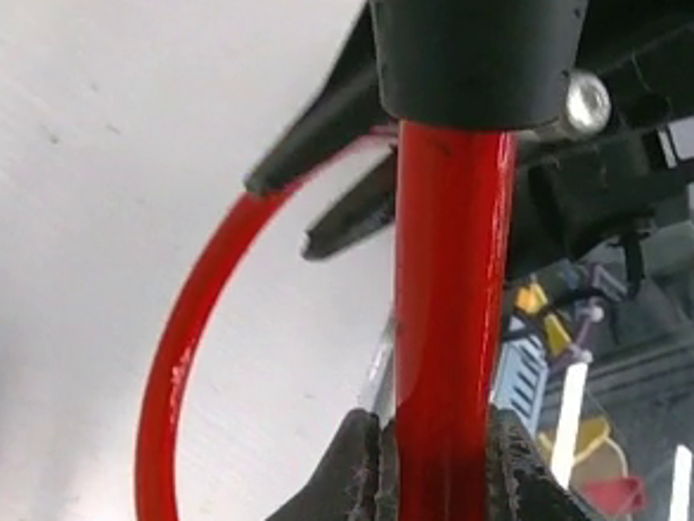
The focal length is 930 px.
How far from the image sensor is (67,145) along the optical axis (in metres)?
0.406

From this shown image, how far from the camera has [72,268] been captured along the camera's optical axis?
0.385 metres

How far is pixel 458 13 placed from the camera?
0.298ft

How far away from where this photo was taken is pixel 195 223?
43.5 centimetres

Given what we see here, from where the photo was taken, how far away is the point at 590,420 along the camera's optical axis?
594 millimetres

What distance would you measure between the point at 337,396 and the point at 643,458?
0.903 ft

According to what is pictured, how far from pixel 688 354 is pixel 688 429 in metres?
0.069

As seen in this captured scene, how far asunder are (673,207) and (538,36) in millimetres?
398

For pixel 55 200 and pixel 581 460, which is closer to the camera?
pixel 55 200

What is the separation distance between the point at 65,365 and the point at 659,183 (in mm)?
290

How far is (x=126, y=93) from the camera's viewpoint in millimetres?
435

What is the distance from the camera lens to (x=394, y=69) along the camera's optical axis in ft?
0.322

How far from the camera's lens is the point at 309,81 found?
20.50 inches

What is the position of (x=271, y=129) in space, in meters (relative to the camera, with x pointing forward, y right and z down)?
(0.488, -0.038, -0.067)

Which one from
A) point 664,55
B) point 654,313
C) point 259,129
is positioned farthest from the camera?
point 654,313

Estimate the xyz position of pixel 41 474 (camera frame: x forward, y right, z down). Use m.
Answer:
(0.347, -0.111, 0.079)

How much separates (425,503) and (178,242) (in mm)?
316

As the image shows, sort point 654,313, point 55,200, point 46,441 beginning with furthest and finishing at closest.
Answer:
point 654,313, point 55,200, point 46,441

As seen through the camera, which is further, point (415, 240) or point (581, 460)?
point (581, 460)

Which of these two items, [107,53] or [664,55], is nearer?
[664,55]

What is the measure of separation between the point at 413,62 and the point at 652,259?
0.677 metres

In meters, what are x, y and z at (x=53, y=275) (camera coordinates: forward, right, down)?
(0.379, -0.115, 0.007)

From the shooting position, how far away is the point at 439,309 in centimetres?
10.8
